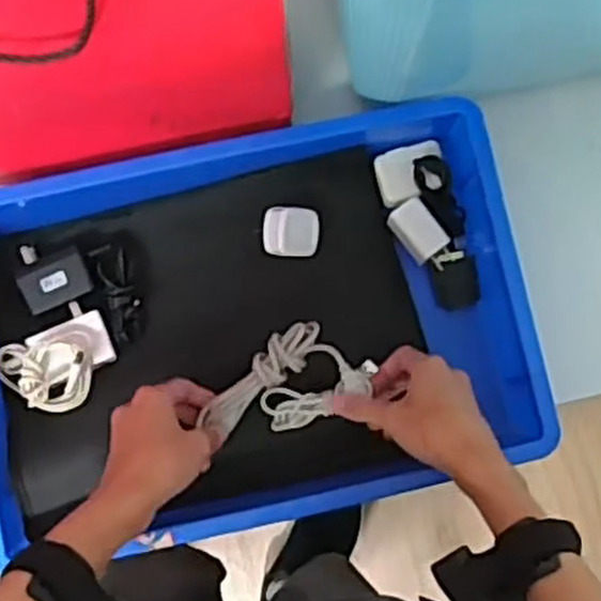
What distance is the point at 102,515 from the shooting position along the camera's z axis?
52.5 centimetres

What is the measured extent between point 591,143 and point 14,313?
1.714ft

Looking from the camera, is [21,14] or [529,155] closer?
[21,14]

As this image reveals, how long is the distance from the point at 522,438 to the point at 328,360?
162mm

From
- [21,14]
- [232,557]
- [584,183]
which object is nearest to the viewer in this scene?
[21,14]

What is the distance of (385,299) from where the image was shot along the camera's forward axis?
725mm

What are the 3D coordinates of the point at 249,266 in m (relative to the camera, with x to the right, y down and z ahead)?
(-0.044, -0.029, 0.732)

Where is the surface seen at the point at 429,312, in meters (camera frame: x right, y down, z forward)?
(0.110, 0.010, 0.715)

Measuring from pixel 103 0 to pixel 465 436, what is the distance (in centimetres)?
35.0

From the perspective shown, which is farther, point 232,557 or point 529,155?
point 232,557

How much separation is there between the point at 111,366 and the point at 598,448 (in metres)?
1.00

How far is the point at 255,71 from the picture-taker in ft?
1.95

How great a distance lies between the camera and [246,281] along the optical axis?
2.405ft

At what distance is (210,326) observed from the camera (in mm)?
726

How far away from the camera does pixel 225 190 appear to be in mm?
724

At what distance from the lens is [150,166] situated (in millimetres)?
671

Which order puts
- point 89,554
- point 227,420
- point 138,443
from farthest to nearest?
point 227,420 → point 138,443 → point 89,554

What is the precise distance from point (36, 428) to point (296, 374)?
0.683ft

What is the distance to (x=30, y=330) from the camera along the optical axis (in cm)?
69.6

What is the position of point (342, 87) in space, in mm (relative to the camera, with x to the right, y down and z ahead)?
(36, -182, 719)

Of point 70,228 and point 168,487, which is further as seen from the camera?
point 70,228

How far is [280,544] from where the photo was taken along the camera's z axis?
1421 mm

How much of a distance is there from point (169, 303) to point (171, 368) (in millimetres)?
55
